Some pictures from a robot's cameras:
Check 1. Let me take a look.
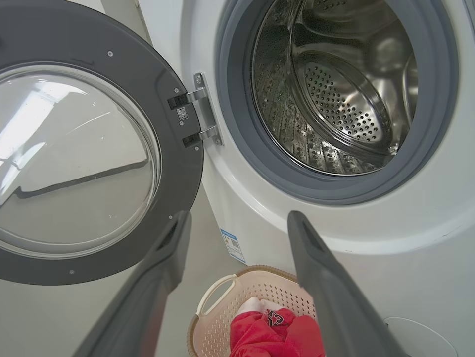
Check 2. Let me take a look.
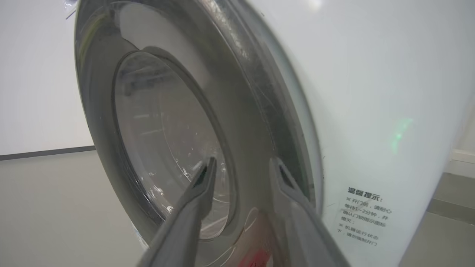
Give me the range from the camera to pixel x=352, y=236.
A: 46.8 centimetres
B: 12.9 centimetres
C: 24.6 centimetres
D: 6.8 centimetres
B

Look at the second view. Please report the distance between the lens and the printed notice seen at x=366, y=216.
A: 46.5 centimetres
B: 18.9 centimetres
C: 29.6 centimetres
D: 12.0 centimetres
D

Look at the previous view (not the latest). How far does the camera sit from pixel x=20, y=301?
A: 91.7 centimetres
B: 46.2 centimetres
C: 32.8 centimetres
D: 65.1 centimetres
D

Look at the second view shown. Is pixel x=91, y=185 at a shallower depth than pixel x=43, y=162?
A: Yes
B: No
A

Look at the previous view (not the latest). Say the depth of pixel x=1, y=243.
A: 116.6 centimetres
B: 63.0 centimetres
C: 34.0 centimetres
C

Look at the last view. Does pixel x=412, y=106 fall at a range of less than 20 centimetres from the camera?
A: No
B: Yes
B

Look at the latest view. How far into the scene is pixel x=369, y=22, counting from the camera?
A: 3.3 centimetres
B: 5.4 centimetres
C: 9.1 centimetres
C

